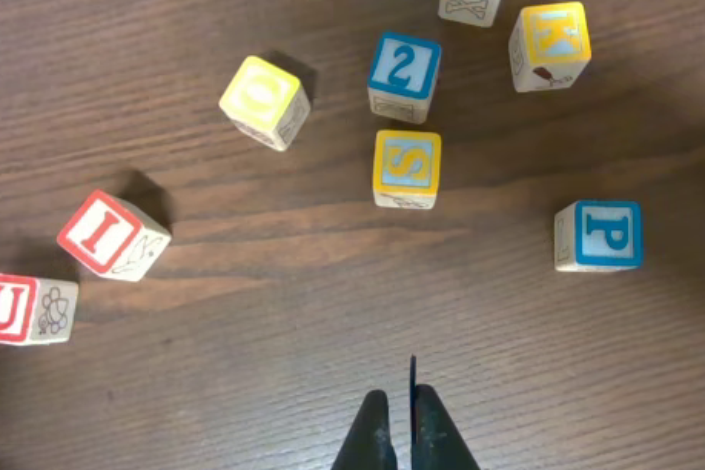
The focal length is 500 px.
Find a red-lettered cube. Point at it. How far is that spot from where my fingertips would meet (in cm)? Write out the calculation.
Where the fingertips would meet: at (389, 434), depth ≈ 9.5 cm
Red-lettered cube: at (112, 237), depth ≈ 22.3 cm
Forward = object depth - fingertip depth = 22.3 - 9.5 = 12.8 cm
Right of the fingertips ≈ -12.4 cm
Down from the fingertips ≈ -4.1 cm
Total distance = sqrt(forward^2 + right^2 + down^2) = sqrt(12.8^2 + (-12.4)^2 + (-4.1)^2) = 18.3 cm
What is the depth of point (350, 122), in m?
0.26
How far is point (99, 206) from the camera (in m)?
0.23
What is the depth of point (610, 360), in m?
0.24
